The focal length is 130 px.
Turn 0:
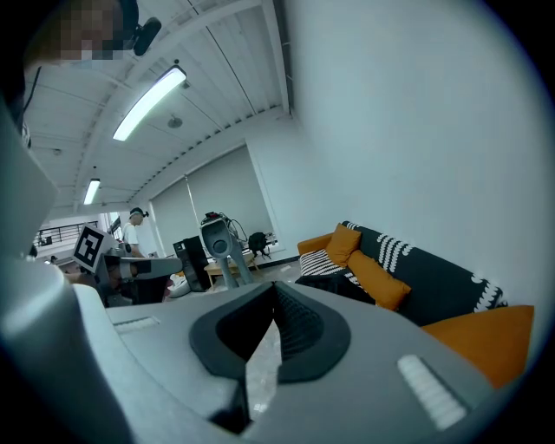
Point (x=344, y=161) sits 3.5 feet from the camera.
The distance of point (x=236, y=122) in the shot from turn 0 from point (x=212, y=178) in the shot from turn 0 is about 4.0 feet.
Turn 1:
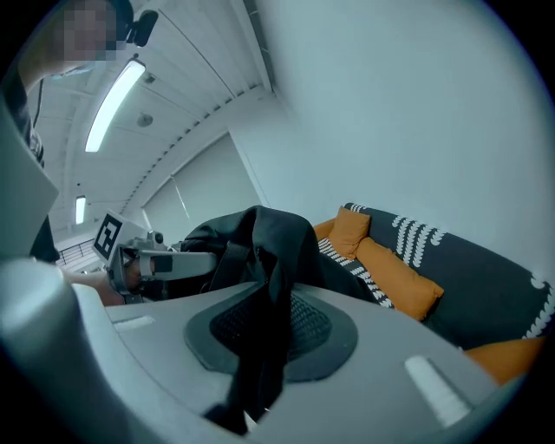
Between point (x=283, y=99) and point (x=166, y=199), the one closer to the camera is point (x=283, y=99).
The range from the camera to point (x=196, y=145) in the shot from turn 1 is 6.6 feet.
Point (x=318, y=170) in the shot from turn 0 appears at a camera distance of 6.2 feet.
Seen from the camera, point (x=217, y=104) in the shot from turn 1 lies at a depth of 5.3 feet.
